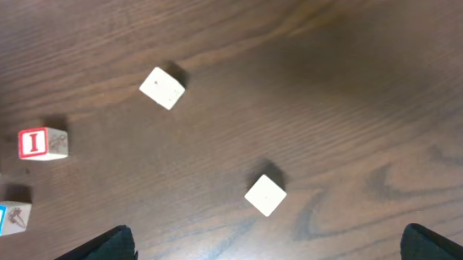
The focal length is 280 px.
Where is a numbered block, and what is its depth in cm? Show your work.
Pixel: (43, 142)
Endpoints: (43, 127), (43, 159)
Size in pixels = 159 - 127 = 32 px
Real size: about 3.4 cm
Depth = focal length * real size / size in pixels = 280 * 3.4 / 32 = 29.8 cm
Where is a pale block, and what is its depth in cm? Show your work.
Pixel: (264, 196)
Endpoints: (253, 185), (277, 206)
Size in pixels = sqrt((277 - 253)^2 + (206 - 185)^2) = 32 px
Real size: about 3.1 cm
Depth = focal length * real size / size in pixels = 280 * 3.1 / 32 = 27.1 cm
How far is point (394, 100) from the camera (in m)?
0.312
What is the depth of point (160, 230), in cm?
29.8
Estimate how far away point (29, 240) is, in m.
0.299
